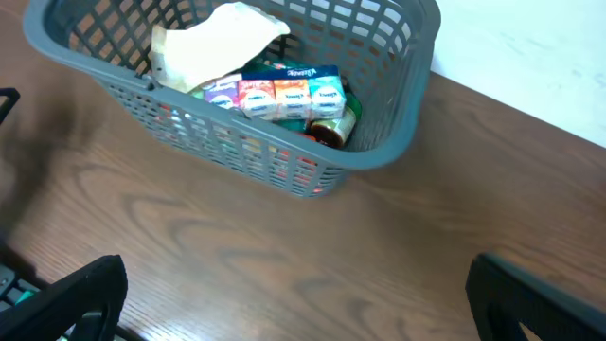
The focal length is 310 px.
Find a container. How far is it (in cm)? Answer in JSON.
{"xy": [366, 36], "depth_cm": 49.1}
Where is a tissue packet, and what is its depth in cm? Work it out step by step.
Position in the image: (256, 90)
Edge pixels: (240, 100), (276, 100)
Span in the image = 276 − 240 = 36 px
Actual span ≈ 5.5 cm
Depth = focal length × actual span / span in the image = 310 × 5.5 / 36 = 47.4 cm
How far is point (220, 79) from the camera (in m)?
0.49
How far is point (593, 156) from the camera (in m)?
0.66
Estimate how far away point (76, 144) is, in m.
0.58
